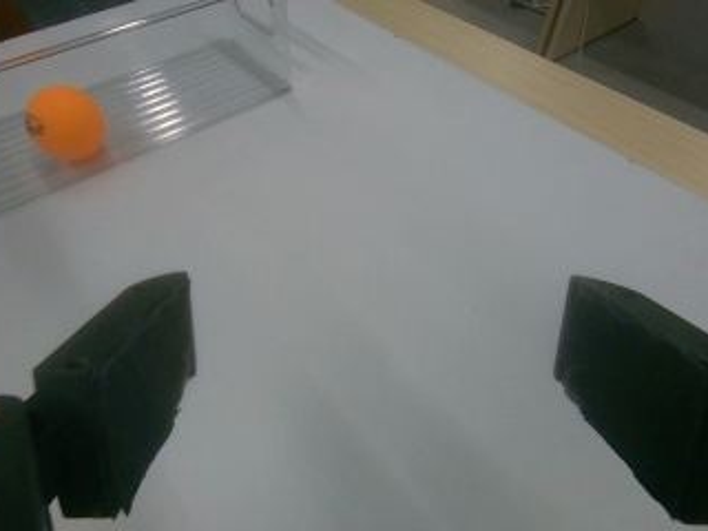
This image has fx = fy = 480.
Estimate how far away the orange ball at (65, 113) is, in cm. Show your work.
Physical size ~ 3.8 cm
Opposite edges: (65, 87), (65, 158)
Size in pixels = 158 - 87 = 71 px
Distance = focal length * physical size / size in pixels = 480 * 3.8 / 71 = 25.7 cm
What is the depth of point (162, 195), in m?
0.269
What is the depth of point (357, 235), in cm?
24.9
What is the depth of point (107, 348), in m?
0.055
